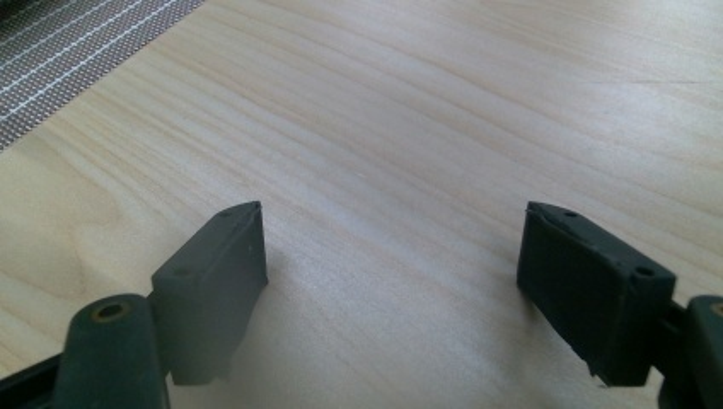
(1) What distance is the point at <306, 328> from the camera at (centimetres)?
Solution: About 9.7 centimetres from the camera.
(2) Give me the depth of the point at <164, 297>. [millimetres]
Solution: The camera is 61 millimetres from the point at <164, 297>.
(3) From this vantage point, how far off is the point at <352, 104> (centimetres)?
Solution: About 13.6 centimetres from the camera.
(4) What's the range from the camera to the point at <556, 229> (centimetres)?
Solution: The camera is 7.6 centimetres from the point at <556, 229>.
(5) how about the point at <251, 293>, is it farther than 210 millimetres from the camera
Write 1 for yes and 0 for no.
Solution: 0
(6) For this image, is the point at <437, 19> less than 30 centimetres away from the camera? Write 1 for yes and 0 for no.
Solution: 1
